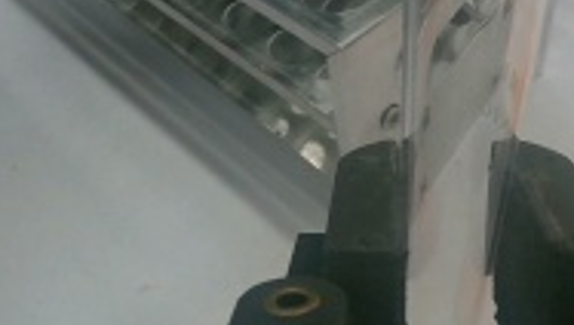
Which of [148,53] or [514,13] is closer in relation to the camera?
[514,13]

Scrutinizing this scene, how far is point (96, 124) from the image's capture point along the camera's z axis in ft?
0.89

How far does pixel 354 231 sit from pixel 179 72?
212mm

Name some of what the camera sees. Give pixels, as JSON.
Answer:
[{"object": "clear glass test tube", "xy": [465, 68]}]

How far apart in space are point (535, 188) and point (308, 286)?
3.2cm

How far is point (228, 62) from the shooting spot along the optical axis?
0.777ft

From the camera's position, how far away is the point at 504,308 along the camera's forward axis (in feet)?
0.29

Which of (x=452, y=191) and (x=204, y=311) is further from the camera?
(x=204, y=311)

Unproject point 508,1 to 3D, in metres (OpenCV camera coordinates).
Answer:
(0.024, -0.017, 0.070)

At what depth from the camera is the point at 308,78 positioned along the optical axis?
0.654ft

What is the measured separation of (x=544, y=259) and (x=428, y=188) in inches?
0.72

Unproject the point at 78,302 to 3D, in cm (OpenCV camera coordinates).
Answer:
(-6.3, 4.4, 21.7)

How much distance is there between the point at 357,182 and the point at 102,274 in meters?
0.15

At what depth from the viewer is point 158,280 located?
0.22m

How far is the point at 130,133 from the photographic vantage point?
264mm

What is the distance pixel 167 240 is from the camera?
227mm

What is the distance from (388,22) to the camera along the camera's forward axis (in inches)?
6.74

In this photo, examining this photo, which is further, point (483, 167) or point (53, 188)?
point (53, 188)
